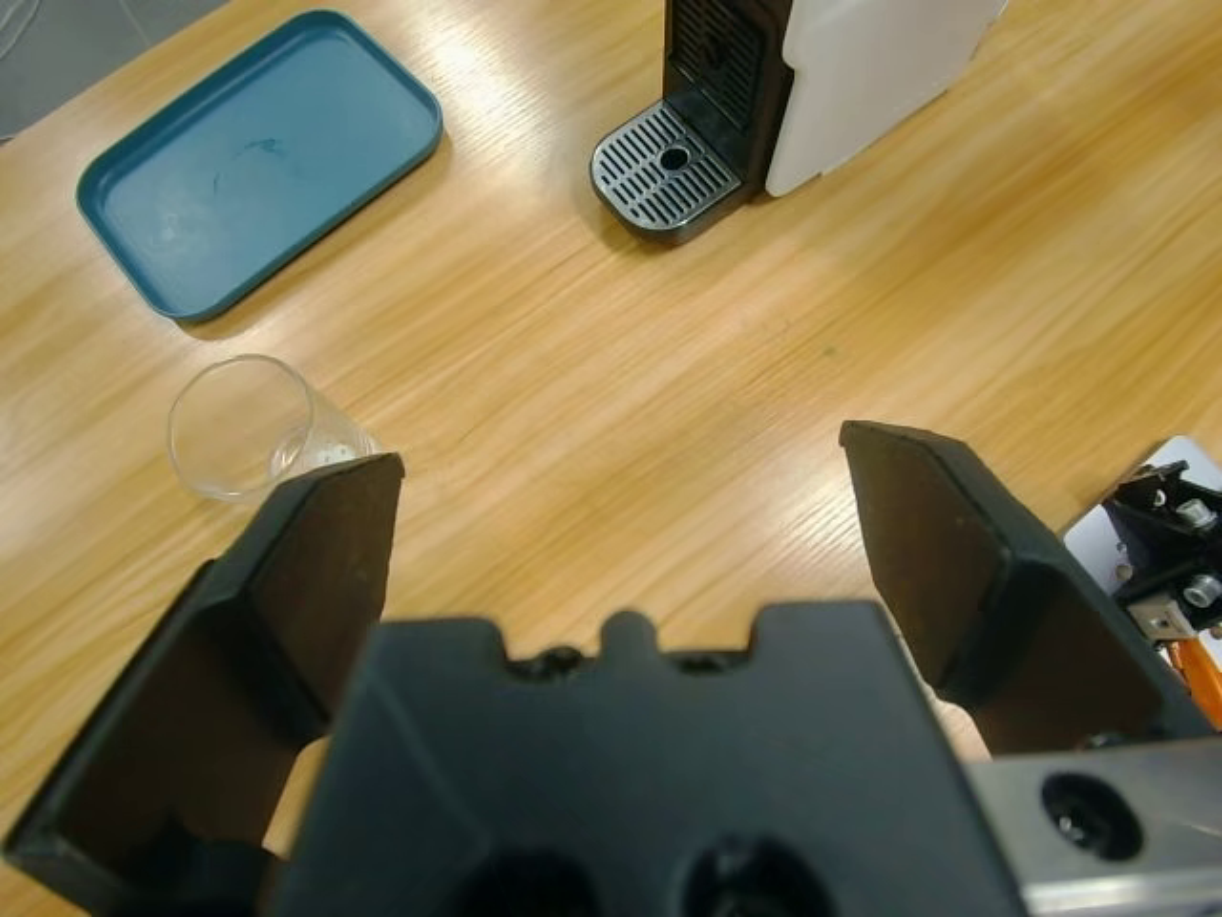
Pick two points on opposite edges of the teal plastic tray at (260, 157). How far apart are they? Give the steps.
True size ≈ 24.2 cm
Edge pixels: (118, 266), (393, 60)
Size in the image = √((393 - 118)² + (266 - 60)²) = 344 px
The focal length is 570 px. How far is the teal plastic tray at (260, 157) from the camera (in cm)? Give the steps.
Distance = focal length × true size / size in the image = 570 × 24.2 / 344 = 40.1 cm
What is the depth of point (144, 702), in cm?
6.1
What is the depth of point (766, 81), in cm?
29.7
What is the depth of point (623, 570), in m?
0.336
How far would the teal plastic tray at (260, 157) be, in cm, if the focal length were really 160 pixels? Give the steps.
Distance = focal length × true size / size in the image = 160 × 24.2 / 344 = 11.3 cm
